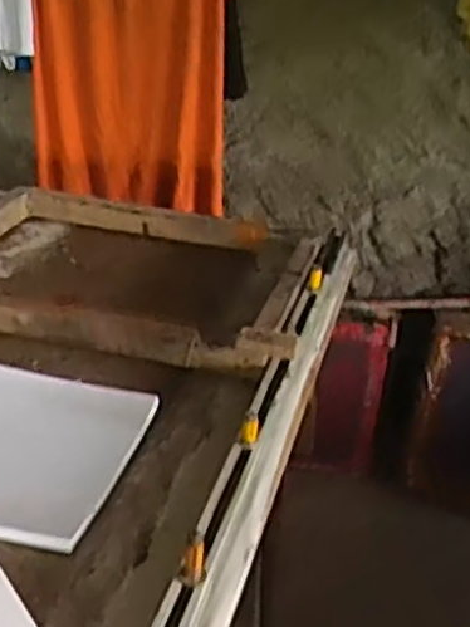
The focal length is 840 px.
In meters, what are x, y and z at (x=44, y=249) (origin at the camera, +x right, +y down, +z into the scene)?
(-0.289, -0.096, 1.280)

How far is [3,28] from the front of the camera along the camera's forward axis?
77.09 inches

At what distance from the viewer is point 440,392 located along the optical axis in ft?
6.854

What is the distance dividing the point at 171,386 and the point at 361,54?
4.344ft

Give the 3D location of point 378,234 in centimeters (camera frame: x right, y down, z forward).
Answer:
(36.4, -19.9, 217.2)

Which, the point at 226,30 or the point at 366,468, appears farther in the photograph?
the point at 366,468

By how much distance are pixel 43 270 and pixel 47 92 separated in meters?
0.941

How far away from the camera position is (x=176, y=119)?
1951 mm

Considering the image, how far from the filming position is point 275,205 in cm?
219.0

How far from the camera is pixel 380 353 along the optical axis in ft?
6.979

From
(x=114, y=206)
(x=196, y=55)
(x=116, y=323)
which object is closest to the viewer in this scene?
(x=116, y=323)

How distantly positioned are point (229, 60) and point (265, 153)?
28.4 cm

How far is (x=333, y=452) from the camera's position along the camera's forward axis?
87.16 inches

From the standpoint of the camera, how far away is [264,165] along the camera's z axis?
215.3 centimetres

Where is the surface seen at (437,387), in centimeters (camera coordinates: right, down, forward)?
(49.9, 18.4, 208.6)

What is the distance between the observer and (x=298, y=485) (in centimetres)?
226.3

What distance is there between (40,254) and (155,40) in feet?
2.657

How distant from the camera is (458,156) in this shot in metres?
2.034

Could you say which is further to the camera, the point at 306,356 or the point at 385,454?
the point at 385,454

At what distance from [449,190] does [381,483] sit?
2.476ft

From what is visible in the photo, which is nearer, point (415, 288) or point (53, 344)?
point (53, 344)

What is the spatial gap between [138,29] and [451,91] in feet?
2.399

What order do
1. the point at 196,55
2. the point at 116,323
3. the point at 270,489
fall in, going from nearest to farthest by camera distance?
the point at 270,489 < the point at 116,323 < the point at 196,55
